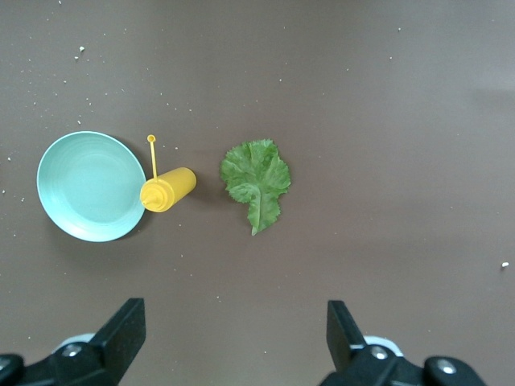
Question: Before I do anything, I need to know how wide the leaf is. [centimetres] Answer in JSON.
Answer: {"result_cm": 10.8}

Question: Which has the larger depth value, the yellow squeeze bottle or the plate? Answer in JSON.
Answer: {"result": "plate"}

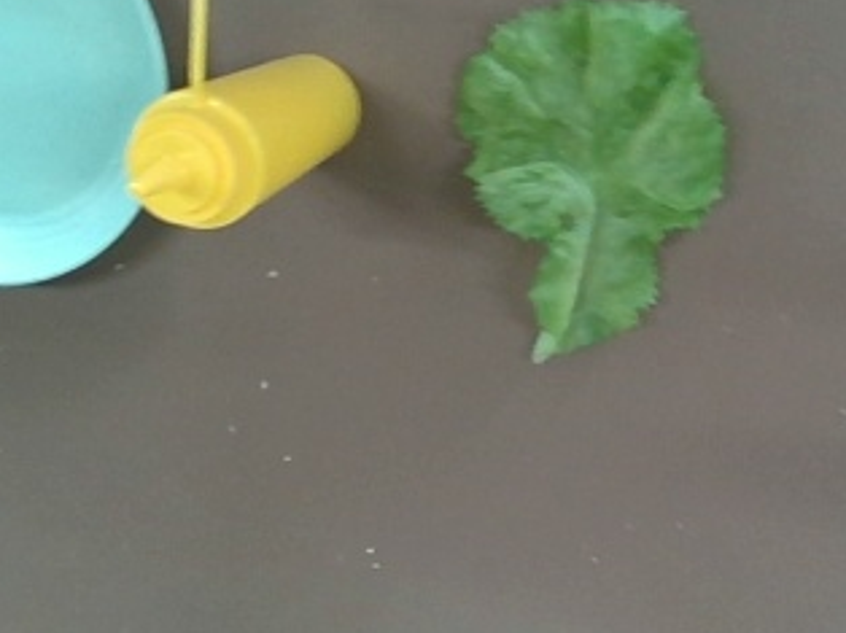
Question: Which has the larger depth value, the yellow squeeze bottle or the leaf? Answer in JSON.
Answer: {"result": "leaf"}

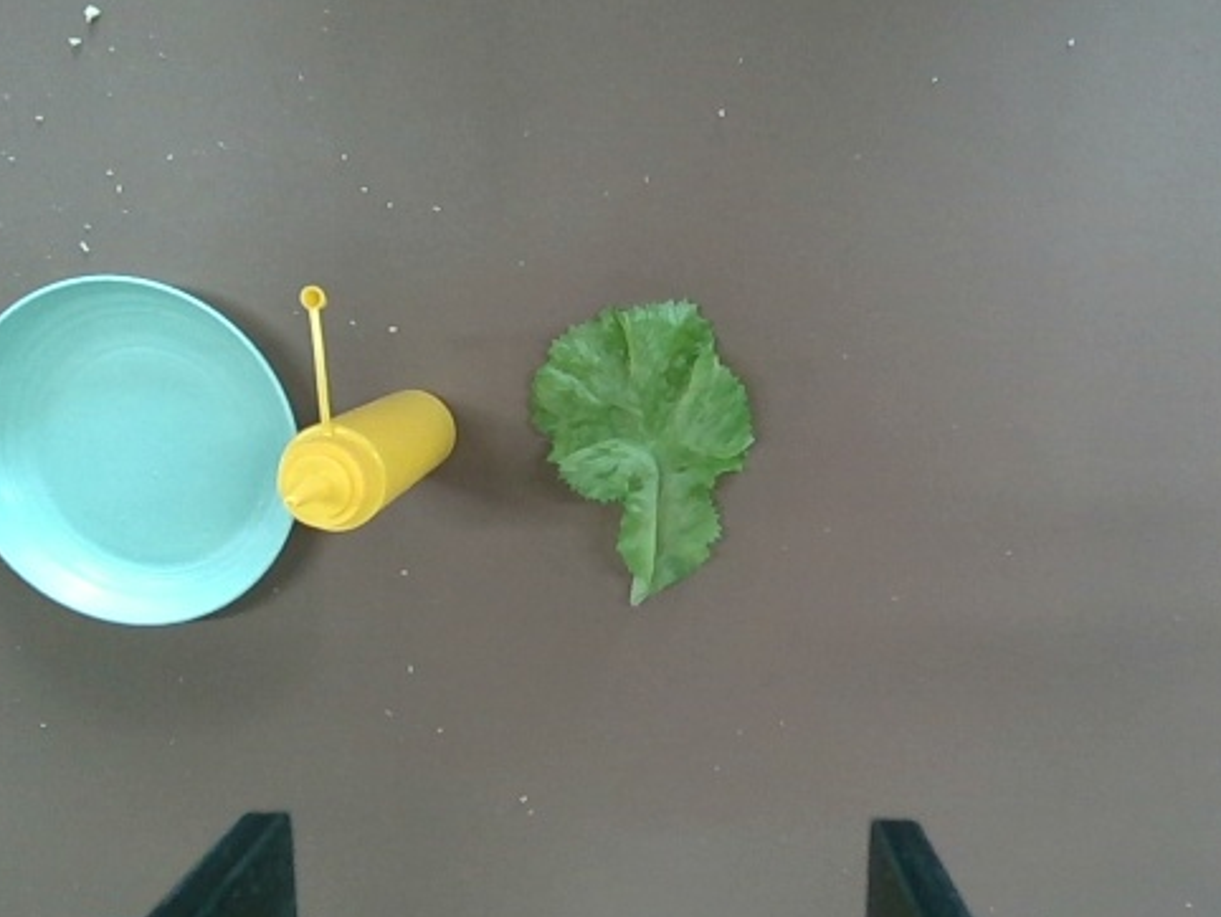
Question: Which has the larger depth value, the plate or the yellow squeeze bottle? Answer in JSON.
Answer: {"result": "plate"}

